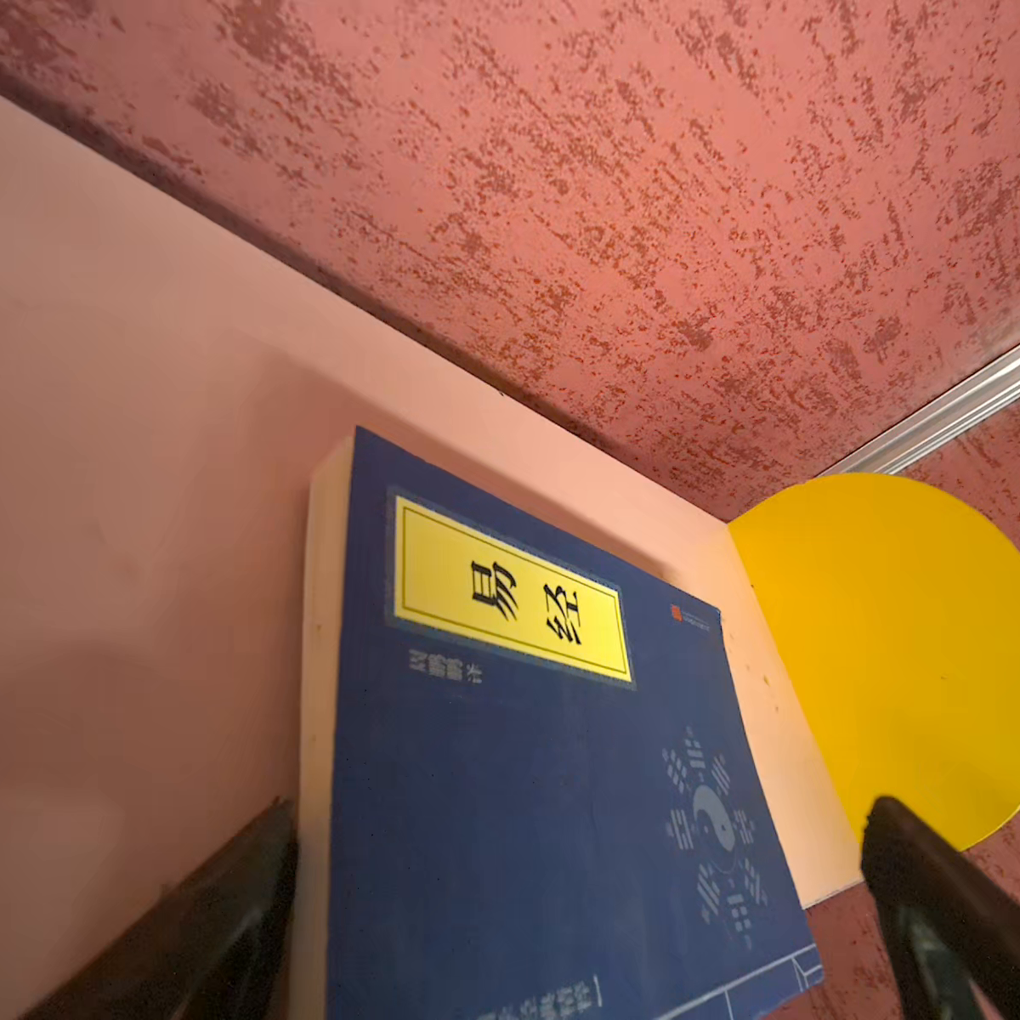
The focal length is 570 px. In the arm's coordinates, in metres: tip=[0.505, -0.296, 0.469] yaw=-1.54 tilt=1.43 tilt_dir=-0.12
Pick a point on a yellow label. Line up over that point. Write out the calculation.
Yellow label: pixel (477, 589)
Spot straight below the gripper: (465, 884)
Gap right in the image ≈ -0.012 m (measured parallel to the ground, though from here the point appears right of the landing spot)
Gap up in the image ≈ 0.059 m
Image right, in the arm's axes = (cos(yaw), sin(yaw)) = (cos(-1.54), sin(-1.54)) = (0.031, -1.000)
Image up, in the arm's axes = (-sin(yaw), cos(yaw)) = (1.000, 0.031)
Move = gap right · image right + gap up · image up = -0.012 · (0.031, -1.000) + 0.059 · (1.000, 0.031) = (0.059, 0.014) m
Goal = tip + move = (0.505, -0.296) + (0.059, 0.014) = (0.564, -0.282) m
Length of the move = √(0.059² + 0.014²) = 0.061 m
Lined up already (within 0.02 m)? 0.061 ≥ 0.02, so no
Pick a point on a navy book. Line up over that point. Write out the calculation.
Navy book: pixel (545, 862)
Spot straight below the gripper: (465, 884)
Gap right in the image ≈ 0.021 m
Gap up in the image ≈ 0.009 m
Image right, in the arm's axes = (cos(yaw), sin(yaw)) = (cos(-1.54), sin(-1.54)) = (0.031, -1.000)
Image up, in the arm's axes = (-sin(yaw), cos(yaw)) = (1.000, 0.031)
Move = gap right · image right + gap up · image up = 0.021 · (0.031, -1.000) + 0.009 · (1.000, 0.031) = (0.010, -0.021) m
Goal = tip + move = (0.505, -0.296) + (0.010, -0.021) = (0.515, -0.317) m
Length of the move = √(0.010² + (-0.021)²) = 0.023 m
Lined up already (within 0.02 m)? 0.023 ≥ 0.02, so no
